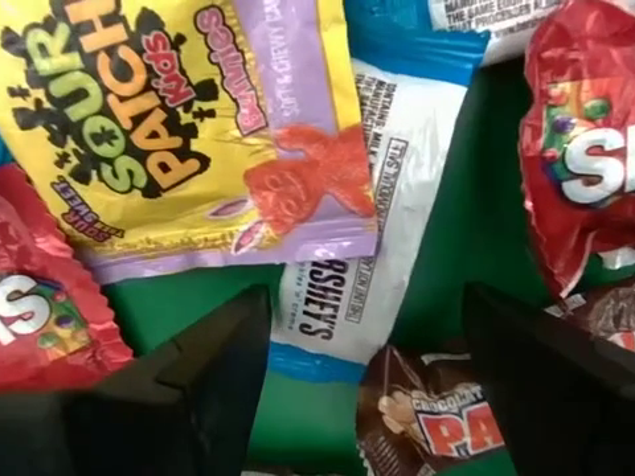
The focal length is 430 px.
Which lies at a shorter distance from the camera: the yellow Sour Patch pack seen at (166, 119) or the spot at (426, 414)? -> yellow Sour Patch pack seen at (166, 119)
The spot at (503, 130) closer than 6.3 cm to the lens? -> No.
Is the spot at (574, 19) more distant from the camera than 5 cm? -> Yes.
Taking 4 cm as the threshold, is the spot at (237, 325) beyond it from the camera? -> Yes.
